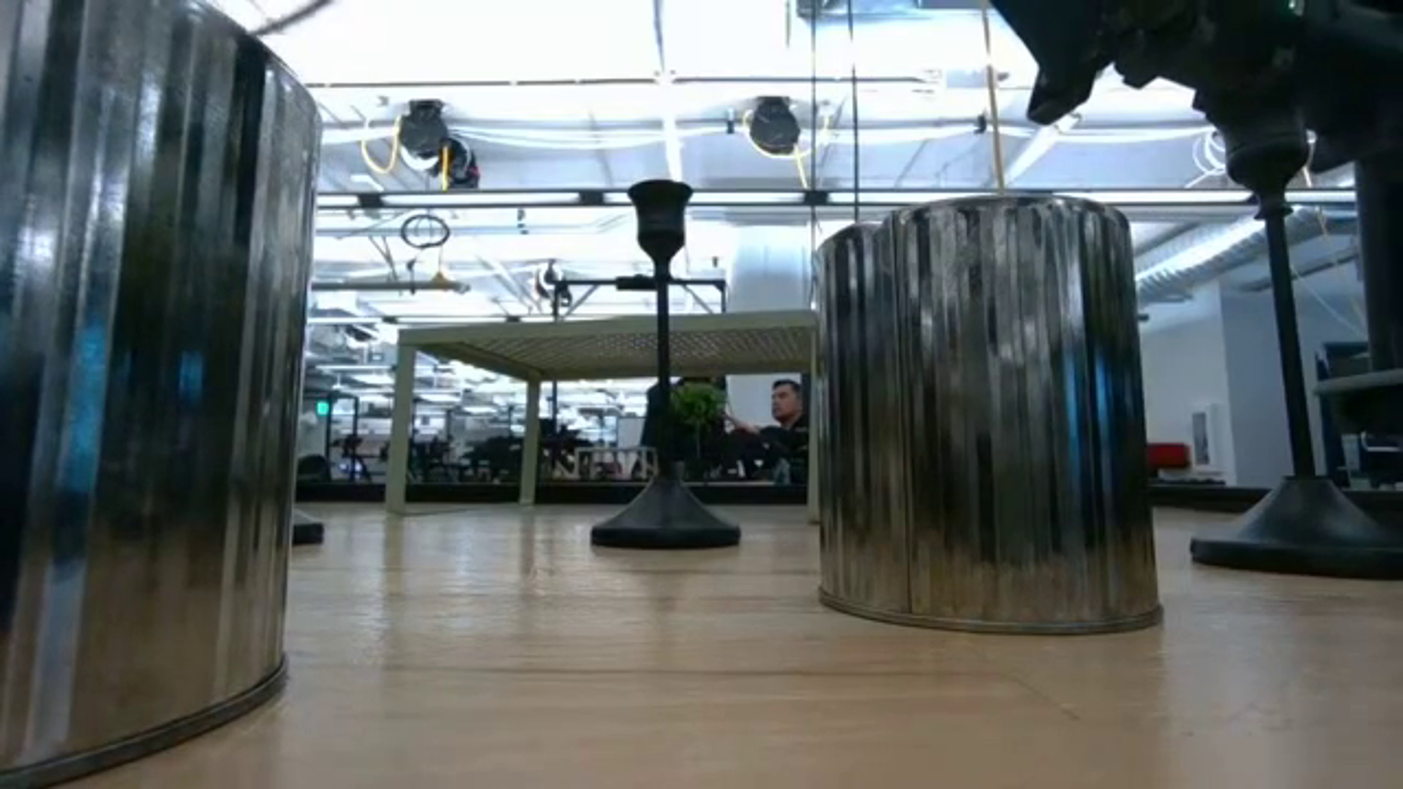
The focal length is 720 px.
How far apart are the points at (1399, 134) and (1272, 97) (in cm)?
6.1
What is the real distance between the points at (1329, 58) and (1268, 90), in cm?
2.5
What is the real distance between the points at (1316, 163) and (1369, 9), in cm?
7.0
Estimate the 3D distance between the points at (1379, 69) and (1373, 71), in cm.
0.3
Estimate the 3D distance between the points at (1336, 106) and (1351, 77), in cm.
1.4
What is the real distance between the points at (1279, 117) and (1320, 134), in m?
0.025
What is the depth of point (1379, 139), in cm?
34.4
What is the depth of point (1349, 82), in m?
0.344
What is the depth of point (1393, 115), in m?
0.346
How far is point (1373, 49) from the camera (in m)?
0.337
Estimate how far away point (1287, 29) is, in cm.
33.7
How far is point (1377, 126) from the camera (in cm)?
34.4
